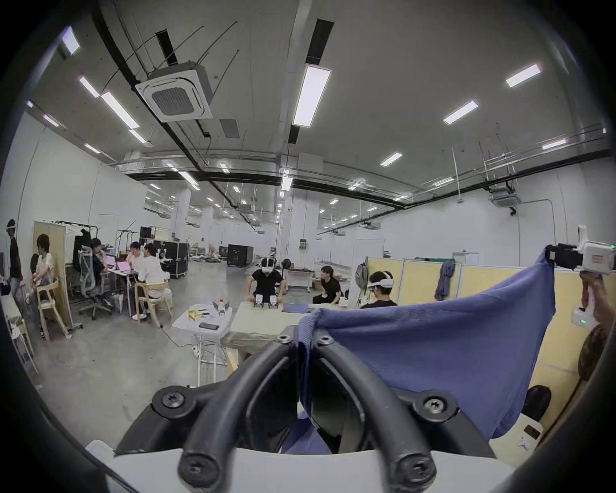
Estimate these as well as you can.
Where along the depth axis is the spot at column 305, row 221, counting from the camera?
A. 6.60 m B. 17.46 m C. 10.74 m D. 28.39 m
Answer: A.
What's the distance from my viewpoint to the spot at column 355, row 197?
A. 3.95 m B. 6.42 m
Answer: B.
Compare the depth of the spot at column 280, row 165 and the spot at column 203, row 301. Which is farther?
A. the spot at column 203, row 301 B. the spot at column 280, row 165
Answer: B.
